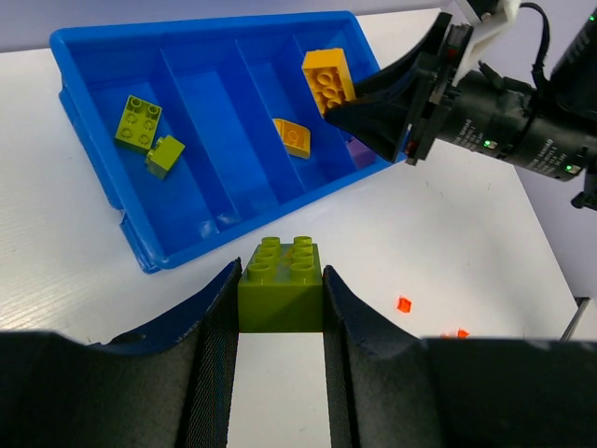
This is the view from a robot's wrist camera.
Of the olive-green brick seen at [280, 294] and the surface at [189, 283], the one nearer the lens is the olive-green brick seen at [280, 294].
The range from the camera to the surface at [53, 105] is 33.4 centimeters.
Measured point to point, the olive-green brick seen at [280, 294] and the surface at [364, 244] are 37.8 centimeters apart.
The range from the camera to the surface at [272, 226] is 42.8 centimeters.
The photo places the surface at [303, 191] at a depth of 38.6 centimeters.
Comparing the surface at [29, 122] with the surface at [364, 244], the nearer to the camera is the surface at [29, 122].
